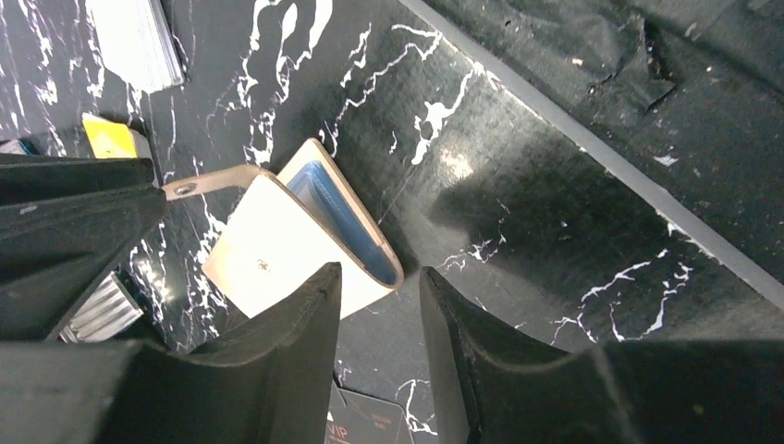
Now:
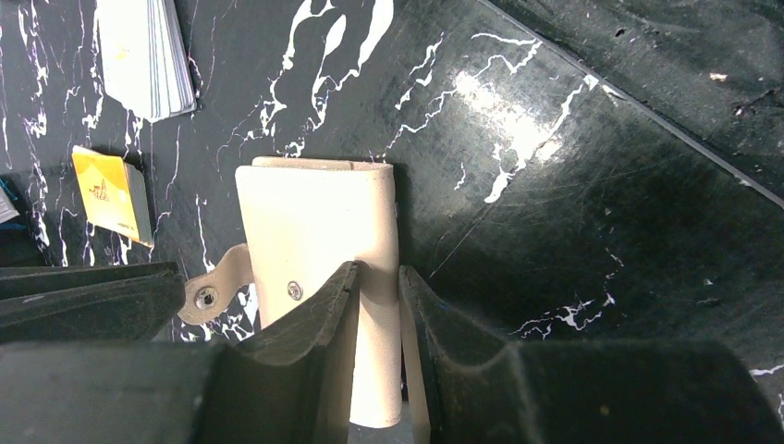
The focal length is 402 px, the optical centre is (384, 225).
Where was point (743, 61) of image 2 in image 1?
[592, 50]
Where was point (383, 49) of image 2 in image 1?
[327, 35]
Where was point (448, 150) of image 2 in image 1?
[382, 121]
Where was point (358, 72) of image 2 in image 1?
[310, 54]
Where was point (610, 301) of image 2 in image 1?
[503, 239]
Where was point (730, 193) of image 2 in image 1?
[574, 157]
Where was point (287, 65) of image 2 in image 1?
[254, 46]
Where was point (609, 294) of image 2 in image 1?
[502, 234]
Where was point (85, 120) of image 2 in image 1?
[90, 89]
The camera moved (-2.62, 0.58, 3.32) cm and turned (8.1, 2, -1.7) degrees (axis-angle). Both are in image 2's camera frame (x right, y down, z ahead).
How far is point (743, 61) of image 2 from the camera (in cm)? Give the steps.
In image 1: (592, 50)
Lens distortion: small
With the camera's turn undone = (592, 50) rotated by (-8.1, -2, 1.7) degrees = (569, 122)
Shift in x = 569 - 743 = -174 px
Pixels from centre = 569 - 384 = 185 px
Depth = (focal length * move right - pixels from centre * move ahead) / shift = (402 * (-2.62) - 185 * 3.32) / (-174) = (-1053.24 - 614.2) / (-174) = -1667.44 / (-174) = 9.6 cm
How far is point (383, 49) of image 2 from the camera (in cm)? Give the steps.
In image 1: (327, 35)
Lens distortion: small
With the camera's turn undone = (327, 35) rotated by (-8.1, -2, 1.7) degrees = (321, 98)
Shift in x = 321 - 383 = -62 px
Pixels from centre = 321 - 384 = -63 px
Depth = (focal length * move right - pixels from centre * move ahead) / shift = (402 * (-2.62) - (-63) * 3.32) / (-62) = (-1053.24 - (-209.16)) / (-62) = -844.08 / (-62) = 13.6 cm
